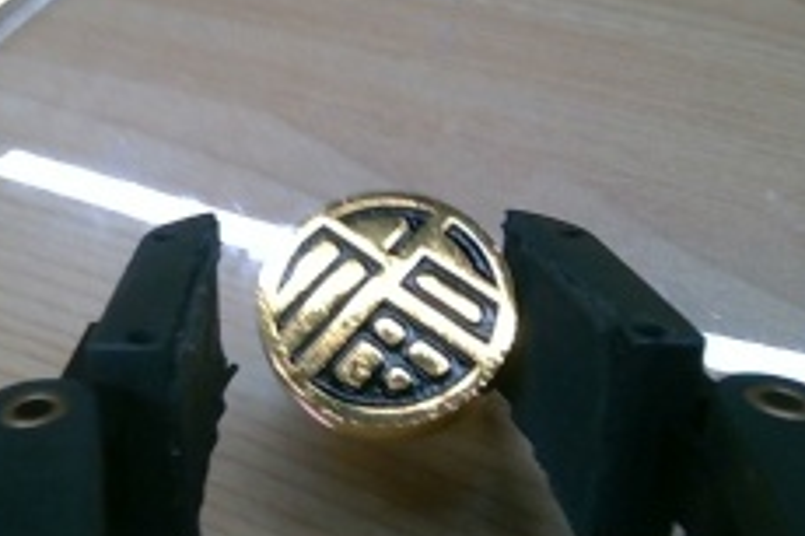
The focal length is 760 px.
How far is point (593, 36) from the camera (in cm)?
15.1
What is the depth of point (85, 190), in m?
0.149
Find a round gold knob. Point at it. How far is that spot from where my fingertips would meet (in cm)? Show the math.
Where the fingertips would meet: pixel (356, 261), depth ≈ 11.2 cm
Round gold knob: pixel (386, 313), depth ≈ 8.4 cm
Forward = object depth - fingertip depth = 8.4 - 11.2 = -2.8 cm
Right of the fingertips ≈ 0.1 cm
Down from the fingertips ≈ 0.4 cm
Total distance = √(forward² + right² + down²) = √((-2.8)² + 0.1² + 0.4²) = 2.8 cm
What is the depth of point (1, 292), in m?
0.140
